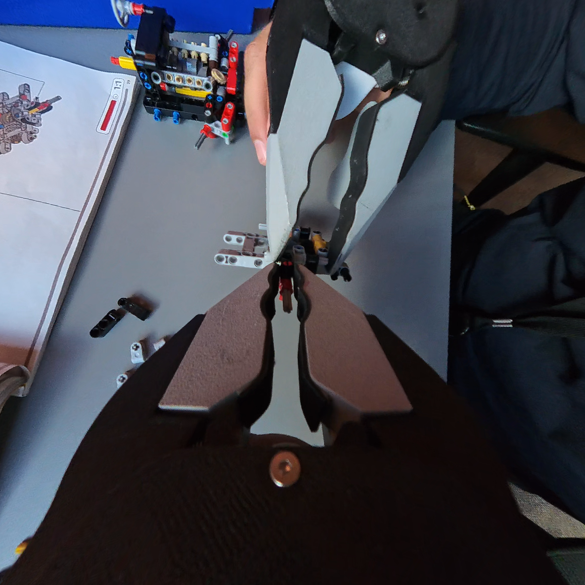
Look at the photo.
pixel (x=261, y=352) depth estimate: 0.080 m
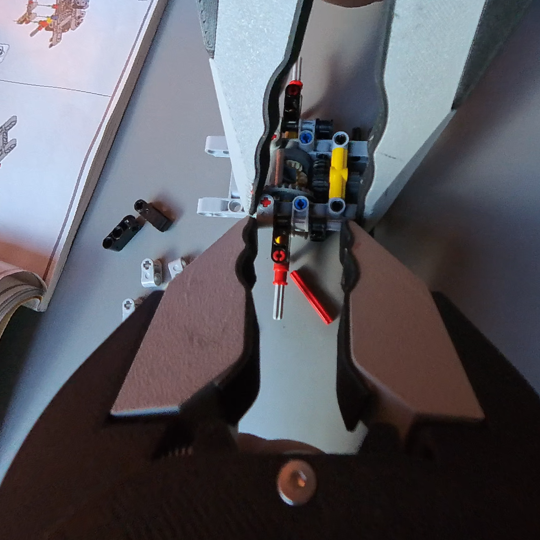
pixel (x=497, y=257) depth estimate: 0.138 m
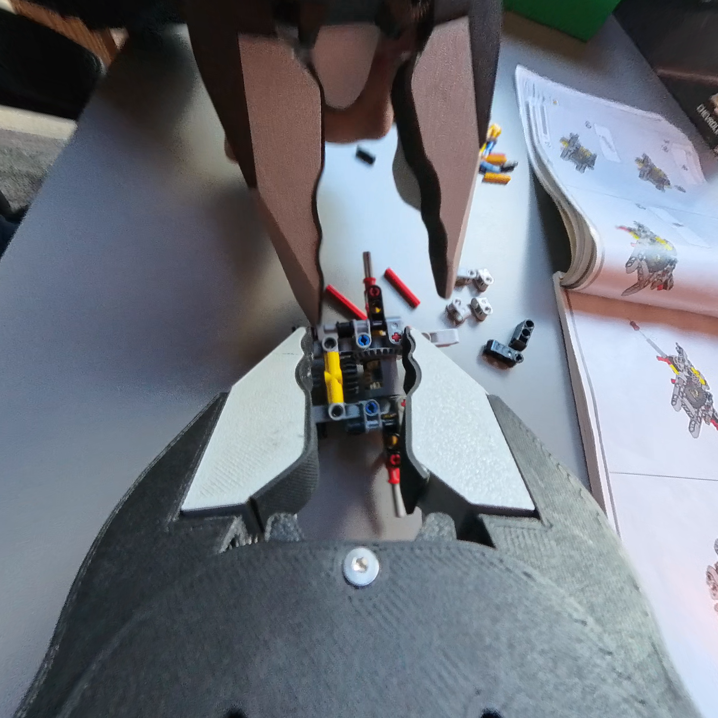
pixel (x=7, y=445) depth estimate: 0.129 m
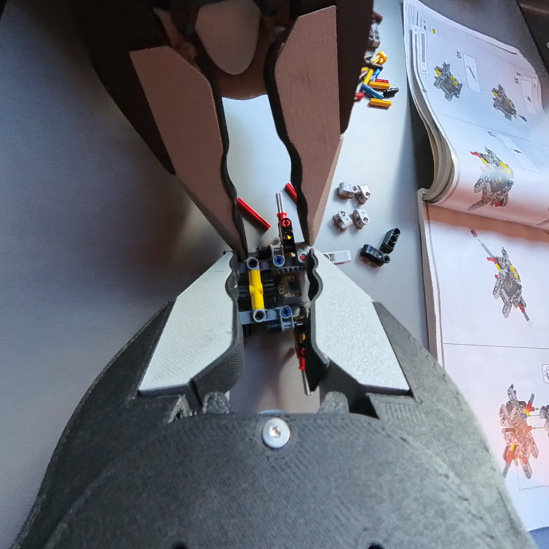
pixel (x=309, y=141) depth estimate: 0.102 m
